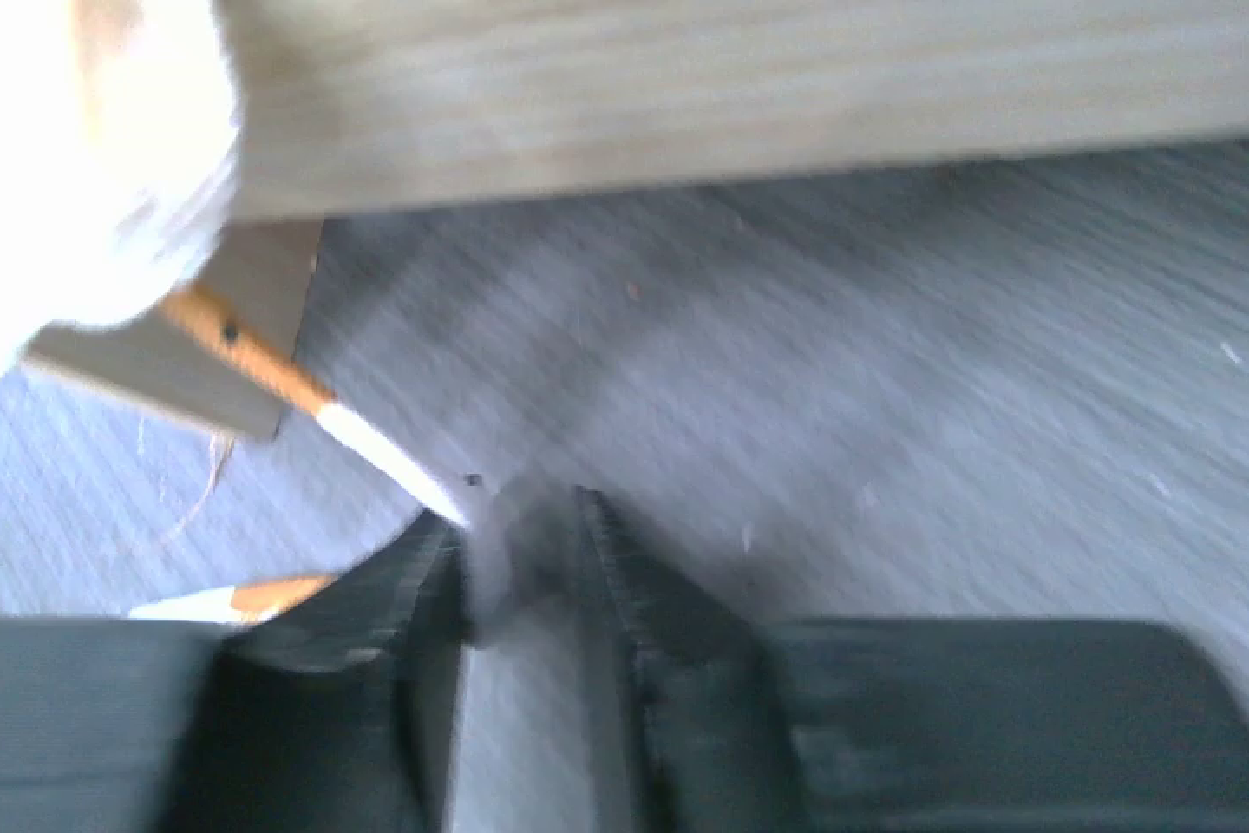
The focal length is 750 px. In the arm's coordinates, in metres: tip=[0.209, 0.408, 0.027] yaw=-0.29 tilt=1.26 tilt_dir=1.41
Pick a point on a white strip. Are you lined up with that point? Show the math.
White strip: pixel (417, 485)
Going straight down, the gripper lands at: (521, 503)
Error right in the image ≈ -0.013 m
Error up in the image ≈ 0.000 m
Image right, in the arm's axes = (cos(yaw), sin(yaw)) = (cos(-0.29), sin(-0.29)) = (0.958, -0.286)
Image up, in the arm's axes = (-sin(yaw), cos(yaw)) = (0.286, 0.958)
Move = error right · image right + error up · image up = -0.013 · (0.958, -0.286) + 0.000 · (0.286, 0.958) = (-0.012, 0.004) m
Target = tip + move = (0.209, 0.408) + (-0.012, 0.004) = (0.197, 0.412) m
Length of the move = √((-0.012)² + 0.004²) = 0.013 m
Lined up (within 0.02 m)? 0.013 < 0.02, so yes
